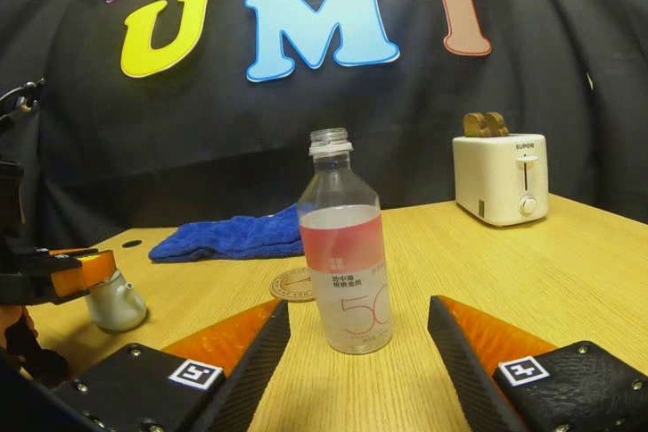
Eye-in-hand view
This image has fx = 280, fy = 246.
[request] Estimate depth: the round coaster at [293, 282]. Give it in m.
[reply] 0.330 metres
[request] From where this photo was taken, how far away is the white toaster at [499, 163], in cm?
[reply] 39.2 centimetres
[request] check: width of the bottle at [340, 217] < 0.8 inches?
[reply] No
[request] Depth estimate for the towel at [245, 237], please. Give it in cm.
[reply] 46.5 centimetres
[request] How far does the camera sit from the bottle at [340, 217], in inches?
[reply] 6.6 inches
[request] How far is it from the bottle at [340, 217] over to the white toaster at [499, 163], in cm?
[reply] 32.3 centimetres
